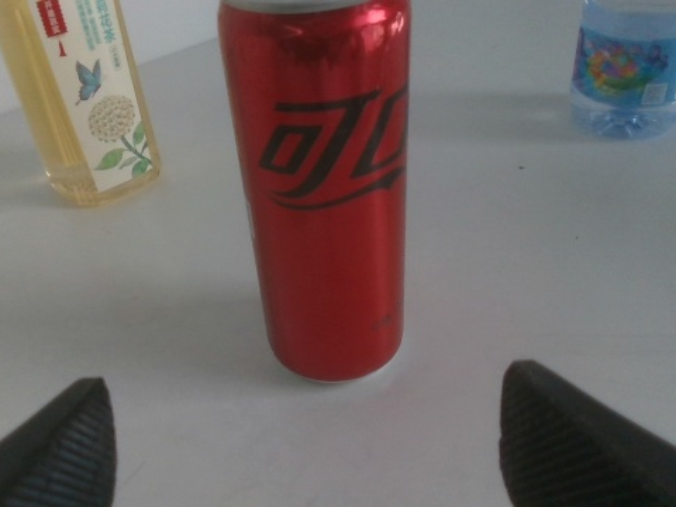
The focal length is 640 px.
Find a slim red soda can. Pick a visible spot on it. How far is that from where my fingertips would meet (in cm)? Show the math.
Where the fingertips would meet: at (317, 410), depth ~ 11.9 cm
Slim red soda can: at (313, 54), depth ~ 16.2 cm
Ahead = object depth - fingertip depth = 16.2 - 11.9 = 4.3 cm
Right of the fingertips ~ 0.0 cm
Down from the fingertips ~ -8.0 cm
Total distance = sqrt(ahead**2 + right**2 + down**2) = sqrt(4.3**2 + 0.0**2 + (-8.0)**2) = 9.1 cm
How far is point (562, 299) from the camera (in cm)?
27.1
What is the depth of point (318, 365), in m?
0.24
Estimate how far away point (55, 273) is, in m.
0.33
